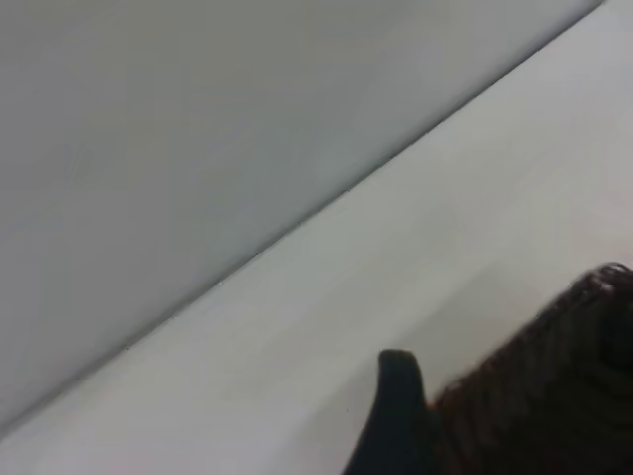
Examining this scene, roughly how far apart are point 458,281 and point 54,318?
381mm

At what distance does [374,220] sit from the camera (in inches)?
25.32

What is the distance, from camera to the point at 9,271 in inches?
19.90

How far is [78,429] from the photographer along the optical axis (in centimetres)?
57.3

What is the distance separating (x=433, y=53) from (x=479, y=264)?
0.730 ft

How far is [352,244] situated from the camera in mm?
633

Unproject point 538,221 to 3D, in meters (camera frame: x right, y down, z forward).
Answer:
(0.209, -0.023, 0.591)

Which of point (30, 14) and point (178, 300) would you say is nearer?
point (30, 14)

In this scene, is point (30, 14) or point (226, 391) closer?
point (30, 14)

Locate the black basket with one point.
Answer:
(554, 396)

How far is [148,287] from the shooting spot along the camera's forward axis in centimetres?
61.9

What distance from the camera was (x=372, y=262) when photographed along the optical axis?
2.023 ft

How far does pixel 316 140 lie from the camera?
0.610 meters

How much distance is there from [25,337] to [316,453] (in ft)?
0.951

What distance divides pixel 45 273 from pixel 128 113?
0.552 feet

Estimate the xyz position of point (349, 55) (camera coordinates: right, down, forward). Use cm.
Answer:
(2.4, -17.3, 55.7)

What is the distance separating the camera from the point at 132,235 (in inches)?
21.83
